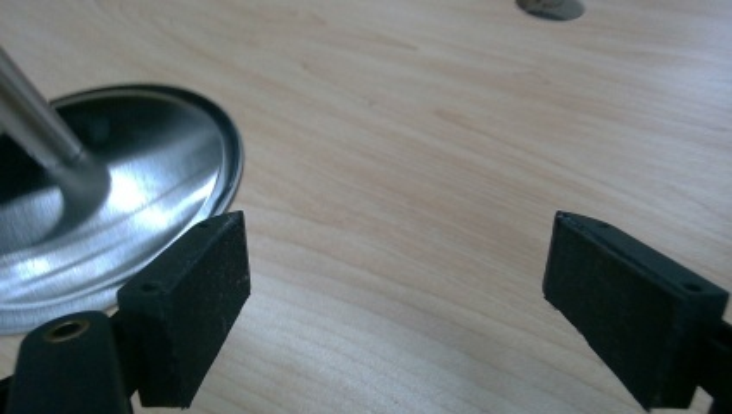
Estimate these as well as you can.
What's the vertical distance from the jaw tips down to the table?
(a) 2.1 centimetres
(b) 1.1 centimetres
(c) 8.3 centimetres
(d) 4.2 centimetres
d
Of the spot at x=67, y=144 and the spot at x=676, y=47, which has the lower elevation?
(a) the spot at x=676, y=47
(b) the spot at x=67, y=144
a
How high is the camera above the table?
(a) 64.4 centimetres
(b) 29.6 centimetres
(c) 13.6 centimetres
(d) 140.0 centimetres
c
